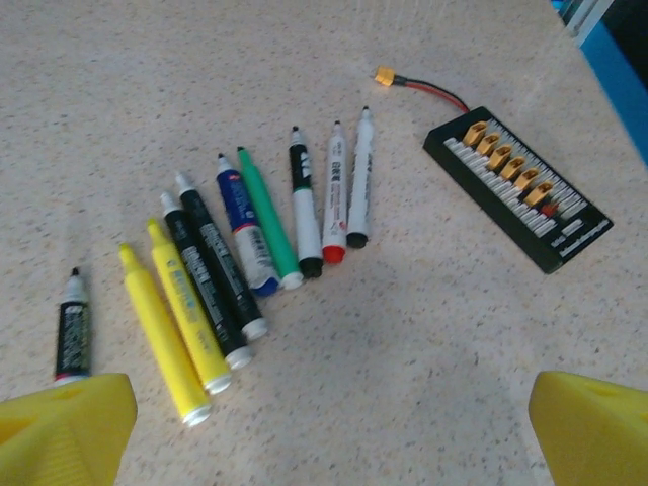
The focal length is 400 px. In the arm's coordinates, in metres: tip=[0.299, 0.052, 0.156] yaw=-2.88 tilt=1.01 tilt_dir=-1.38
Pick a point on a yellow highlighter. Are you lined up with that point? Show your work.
Yellow highlighter: pixel (196, 333)
Where the gripper would land if it went straight down: (301, 447)
Error right in the picture: about -0.062 m
Error up in the picture: about 0.057 m
Picture right, in the arm's axes = (cos(yaw), sin(yaw)) = (cos(-2.88), sin(-2.88)) = (-0.966, -0.259)
Picture up, in the arm's axes = (-sin(yaw), cos(yaw)) = (0.259, -0.966)
Move = error right * picture right + error up * picture up = -0.062 * (-0.966, -0.259) + 0.057 * (0.259, -0.966) = (0.075, -0.039) m
Goal = tip + move = (0.299, 0.052) + (0.075, -0.039) = (0.374, 0.013) m
Length of the move = sqrt(0.075^2 + (-0.039)^2) = 0.085 m
Lined up (within 0.02 m)? 0.085 >= 0.02, so no
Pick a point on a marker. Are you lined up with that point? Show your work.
Marker: pixel (230, 282)
Where the gripper would land if it went straight down: (301, 447)
Error right in the picture: about -0.047 m
Error up in the picture: about 0.089 m
Picture right, in the arm's axes = (cos(yaw), sin(yaw)) = (cos(-2.88), sin(-2.88)) = (-0.966, -0.259)
Picture up, in the arm's axes = (-sin(yaw), cos(yaw)) = (0.259, -0.966)
Move = error right * picture right + error up * picture up = -0.047 * (-0.966, -0.259) + 0.089 * (0.259, -0.966) = (0.068, -0.074) m
Goal = tip + move = (0.299, 0.052) + (0.068, -0.074) = (0.367, -0.022) m
Length of the move = sqrt(0.068^2 + (-0.074)^2) = 0.100 m
Lined up (within 0.02 m)? 0.100 >= 0.02, so no
